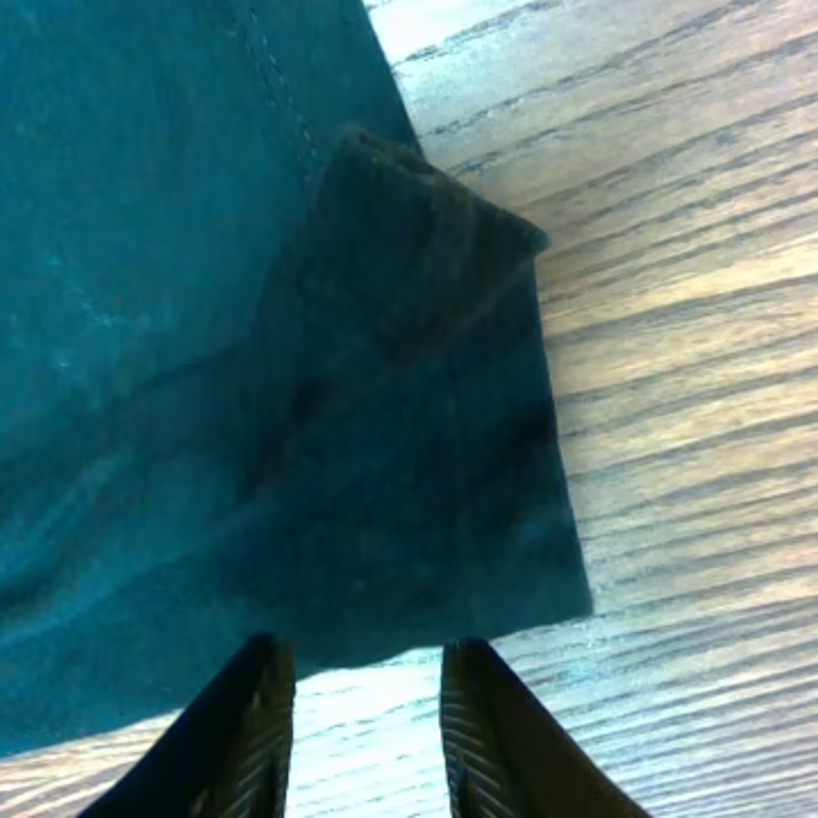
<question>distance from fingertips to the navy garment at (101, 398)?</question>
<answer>The gap between the jaw tips and the navy garment is about 79 millimetres.</answer>
